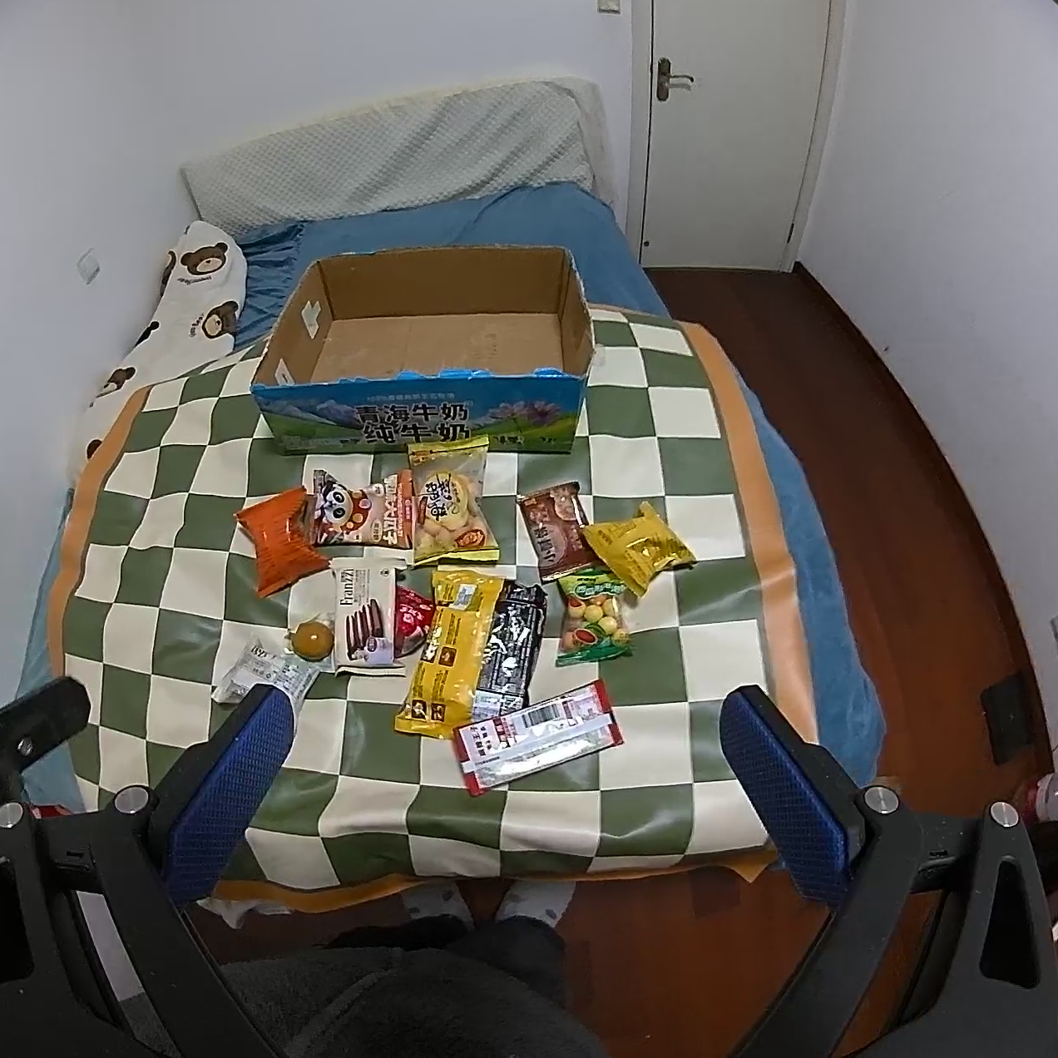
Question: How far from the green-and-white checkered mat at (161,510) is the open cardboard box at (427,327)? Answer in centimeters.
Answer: 40.4 cm

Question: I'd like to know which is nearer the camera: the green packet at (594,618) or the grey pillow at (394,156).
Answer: the green packet

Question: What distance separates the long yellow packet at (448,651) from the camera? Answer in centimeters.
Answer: 43.6 cm

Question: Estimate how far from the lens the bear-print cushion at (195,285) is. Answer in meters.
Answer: 1.206 m

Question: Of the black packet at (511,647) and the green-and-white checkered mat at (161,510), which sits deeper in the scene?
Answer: the green-and-white checkered mat

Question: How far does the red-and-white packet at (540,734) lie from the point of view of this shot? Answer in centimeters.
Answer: 39.6 cm

